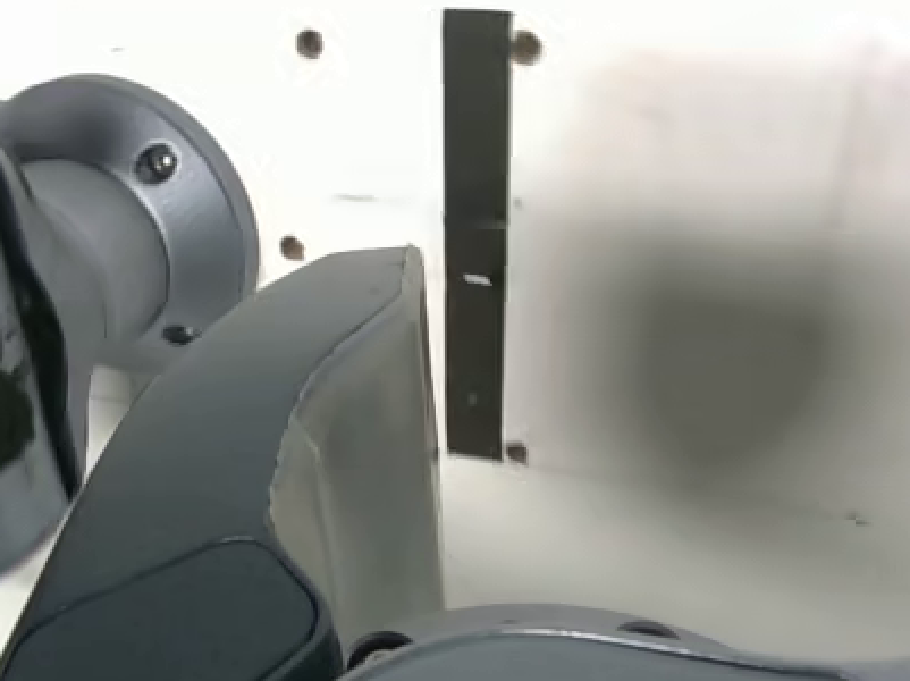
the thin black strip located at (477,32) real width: 0.019 m
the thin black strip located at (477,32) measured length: 0.147 m
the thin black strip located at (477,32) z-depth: 0.247 m
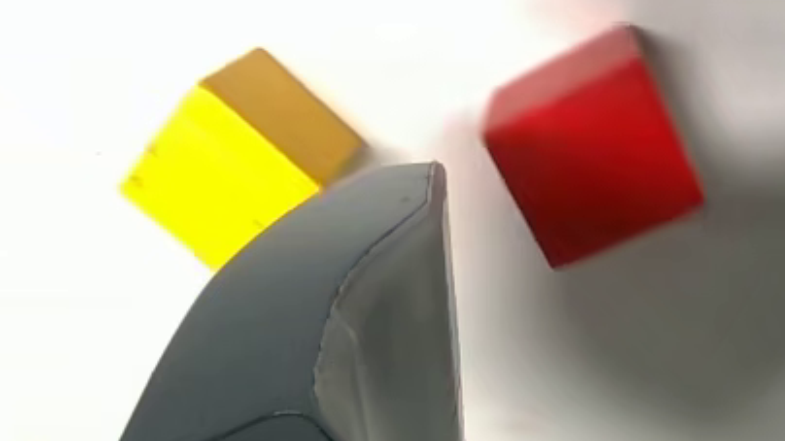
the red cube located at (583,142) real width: 0.040 m
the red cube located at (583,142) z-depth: 0.173 m
